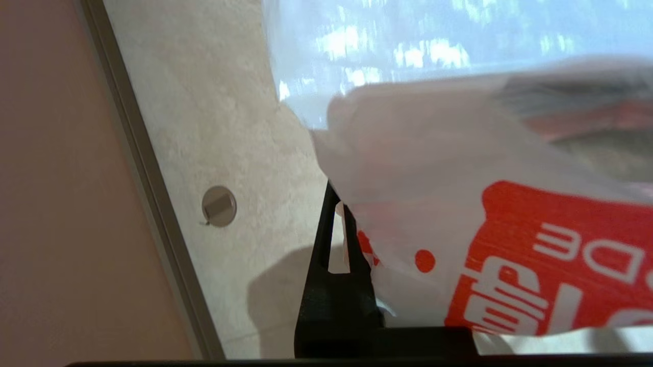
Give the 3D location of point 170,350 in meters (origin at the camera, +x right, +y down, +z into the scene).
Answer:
(-0.201, 0.211, 0.430)

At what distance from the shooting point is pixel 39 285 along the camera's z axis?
1.098ft

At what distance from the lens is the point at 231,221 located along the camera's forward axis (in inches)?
18.25

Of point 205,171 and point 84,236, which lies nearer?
point 84,236

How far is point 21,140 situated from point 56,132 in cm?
4.0

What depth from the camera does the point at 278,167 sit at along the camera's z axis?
0.43 m

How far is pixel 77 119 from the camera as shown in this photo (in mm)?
436

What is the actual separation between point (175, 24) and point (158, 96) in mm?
108

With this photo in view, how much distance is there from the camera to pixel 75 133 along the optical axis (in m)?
0.43

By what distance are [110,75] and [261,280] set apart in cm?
38.4

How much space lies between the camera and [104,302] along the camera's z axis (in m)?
0.38

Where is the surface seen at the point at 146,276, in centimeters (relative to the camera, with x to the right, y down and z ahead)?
(-23.5, 11.5, 43.8)

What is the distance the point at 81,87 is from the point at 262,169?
28.0 centimetres

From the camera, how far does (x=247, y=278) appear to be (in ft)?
1.51

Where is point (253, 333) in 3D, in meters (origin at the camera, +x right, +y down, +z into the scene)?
(-0.099, 0.201, 0.462)

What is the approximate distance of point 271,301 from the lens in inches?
17.66

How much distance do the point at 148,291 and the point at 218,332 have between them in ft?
0.38

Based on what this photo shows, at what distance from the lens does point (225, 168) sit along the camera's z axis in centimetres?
46.4

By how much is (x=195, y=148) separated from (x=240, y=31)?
174 millimetres

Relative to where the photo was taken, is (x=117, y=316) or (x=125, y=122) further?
(x=125, y=122)

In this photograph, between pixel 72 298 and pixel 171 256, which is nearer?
pixel 72 298
